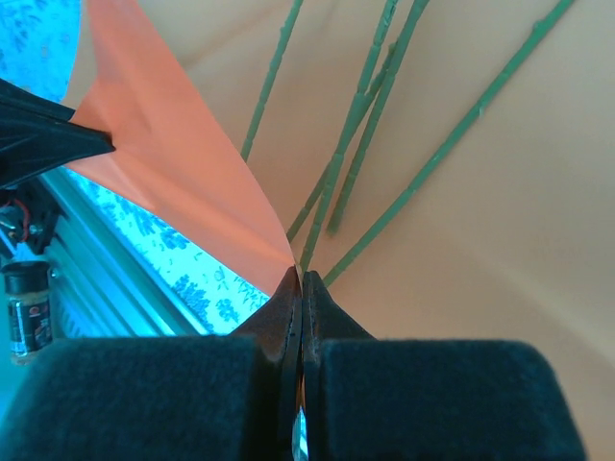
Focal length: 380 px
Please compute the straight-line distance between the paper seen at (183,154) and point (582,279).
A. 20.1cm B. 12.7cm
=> A
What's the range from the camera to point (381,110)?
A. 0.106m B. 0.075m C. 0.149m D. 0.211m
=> D
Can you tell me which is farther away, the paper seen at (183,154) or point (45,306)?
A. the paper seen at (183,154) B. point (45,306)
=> B
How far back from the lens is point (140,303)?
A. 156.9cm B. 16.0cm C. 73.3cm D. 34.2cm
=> D
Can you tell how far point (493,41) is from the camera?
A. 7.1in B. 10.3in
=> A
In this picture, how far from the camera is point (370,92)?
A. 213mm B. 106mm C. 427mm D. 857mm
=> A
